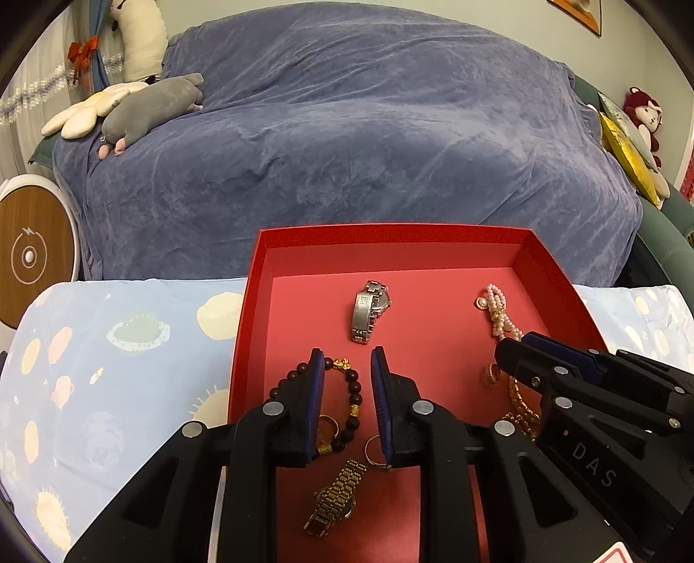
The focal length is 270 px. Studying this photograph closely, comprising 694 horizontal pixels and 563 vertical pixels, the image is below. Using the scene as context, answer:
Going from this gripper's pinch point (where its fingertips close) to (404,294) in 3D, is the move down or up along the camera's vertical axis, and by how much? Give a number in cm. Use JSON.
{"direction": "up", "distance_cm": 3.2}

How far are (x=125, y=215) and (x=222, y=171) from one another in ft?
1.26

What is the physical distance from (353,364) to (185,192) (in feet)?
2.19

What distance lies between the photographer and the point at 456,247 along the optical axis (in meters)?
0.22

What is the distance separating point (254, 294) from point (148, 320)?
118 mm

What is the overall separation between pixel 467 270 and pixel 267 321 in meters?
0.18

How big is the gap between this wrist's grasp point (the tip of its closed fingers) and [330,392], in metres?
0.04

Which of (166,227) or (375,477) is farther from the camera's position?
(166,227)

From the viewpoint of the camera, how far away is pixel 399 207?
611 millimetres

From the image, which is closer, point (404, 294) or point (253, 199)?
point (404, 294)

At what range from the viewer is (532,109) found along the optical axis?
2.336 ft

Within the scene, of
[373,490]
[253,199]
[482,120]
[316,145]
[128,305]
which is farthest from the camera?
[482,120]

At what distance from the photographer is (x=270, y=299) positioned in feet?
0.67

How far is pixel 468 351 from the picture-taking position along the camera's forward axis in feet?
0.59

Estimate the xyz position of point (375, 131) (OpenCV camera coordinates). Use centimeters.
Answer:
(6.2, -37.0, 54.1)

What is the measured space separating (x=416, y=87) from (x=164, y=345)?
3.286 ft

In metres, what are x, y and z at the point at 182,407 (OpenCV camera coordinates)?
(-0.111, 0.078, 0.143)

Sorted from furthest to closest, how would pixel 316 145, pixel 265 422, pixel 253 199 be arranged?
pixel 253 199 > pixel 316 145 > pixel 265 422

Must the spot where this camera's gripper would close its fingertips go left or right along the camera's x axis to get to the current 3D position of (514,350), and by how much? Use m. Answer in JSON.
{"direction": "right", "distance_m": 0.087}

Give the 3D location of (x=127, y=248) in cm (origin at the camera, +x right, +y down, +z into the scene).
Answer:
(-72.9, -14.0, 65.5)

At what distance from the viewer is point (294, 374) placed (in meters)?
0.16

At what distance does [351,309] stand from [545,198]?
0.72 metres

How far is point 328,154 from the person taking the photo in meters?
0.55

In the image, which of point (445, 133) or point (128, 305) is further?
point (445, 133)

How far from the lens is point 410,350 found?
0.18 m

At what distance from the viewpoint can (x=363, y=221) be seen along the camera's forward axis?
0.64m

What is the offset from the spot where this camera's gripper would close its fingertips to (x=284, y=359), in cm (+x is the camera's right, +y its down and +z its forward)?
(-4.3, 1.1, 4.2)
